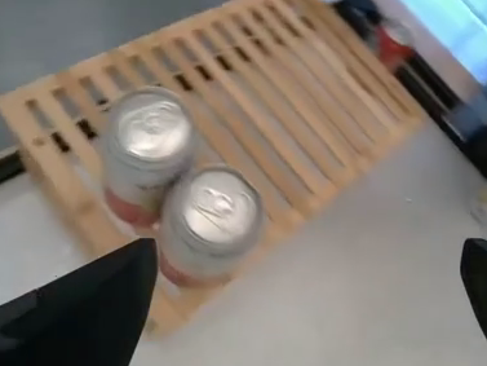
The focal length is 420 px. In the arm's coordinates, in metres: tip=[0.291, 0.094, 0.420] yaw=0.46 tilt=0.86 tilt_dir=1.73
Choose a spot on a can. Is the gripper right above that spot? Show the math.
Can: pixel (150, 140)
Spot straight below the gripper: (157, 357)
Error right in the picture ≈ -0.042 m
Error up in the picture ≈ 0.105 m
Picture right, in the arm's axes = (cos(yaw), sin(yaw)) = (cos(0.46), sin(0.46)) = (0.896, 0.444)
Picture up, in the arm's axes = (-sin(yaw), cos(yaw)) = (-0.444, 0.896)
Move = error right * picture right + error up * picture up = -0.042 * (0.896, 0.444) + 0.105 * (-0.444, 0.896) = (-0.084, 0.075) m
Goal = tip + move = (0.291, 0.094) + (-0.084, 0.075) = (0.207, 0.169) m
Length of the move = sqrt((-0.084)^2 + 0.075^2) = 0.113 m
Lined up (within 0.02 m)? 0.113 >= 0.02, so no
